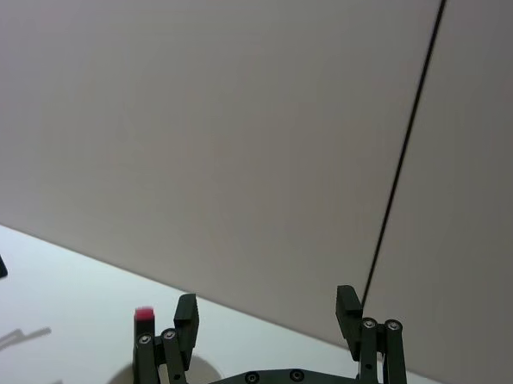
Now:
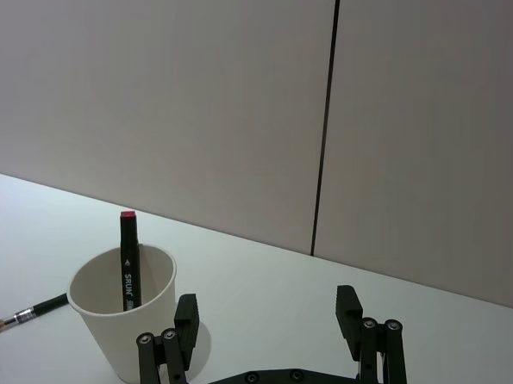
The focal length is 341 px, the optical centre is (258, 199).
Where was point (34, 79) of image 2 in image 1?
[53, 127]
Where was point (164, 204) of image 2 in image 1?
[180, 275]
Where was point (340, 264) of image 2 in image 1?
hidden
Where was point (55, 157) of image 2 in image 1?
[60, 210]
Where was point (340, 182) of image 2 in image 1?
[402, 276]
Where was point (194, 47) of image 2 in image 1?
[250, 116]
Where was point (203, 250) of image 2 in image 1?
[227, 336]
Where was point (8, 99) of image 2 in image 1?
[18, 144]
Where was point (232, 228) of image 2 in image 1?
[259, 311]
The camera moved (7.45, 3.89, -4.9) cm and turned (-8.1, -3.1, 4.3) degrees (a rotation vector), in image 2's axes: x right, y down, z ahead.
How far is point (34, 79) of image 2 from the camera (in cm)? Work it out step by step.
Match in image 1: (53, 127)
Lens distortion: small
Corrected for the turn = (53, 127) rotated by (8.1, 3.1, -4.3) degrees = (64, 93)
Disparity in x = 64 - 34 = 30 px
Pixels from centre = 64 - 258 = -194 px
Depth = (focal length * move right - pixels from centre * move ahead) / disparity = (341 * 7.45 - (-194) * (-4.9)) / 30 = (2540.45 - 950.6) / 30 = 1589.85 / 30 = 53.0 cm
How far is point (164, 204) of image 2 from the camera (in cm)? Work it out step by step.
Match in image 1: (180, 275)
Lens distortion: small
Corrected for the turn = (180, 275) rotated by (8.1, 3.1, -4.3) degrees = (205, 230)
Disparity in x = 205 - 164 = 41 px
Pixels from centre = 205 - 258 = -53 px
Depth = (focal length * move right - pixels from centre * move ahead) / disparity = (341 * 7.45 - (-53) * (-4.9)) / 41 = (2540.45 - 259.7) / 41 = 2280.75 / 41 = 55.6 cm
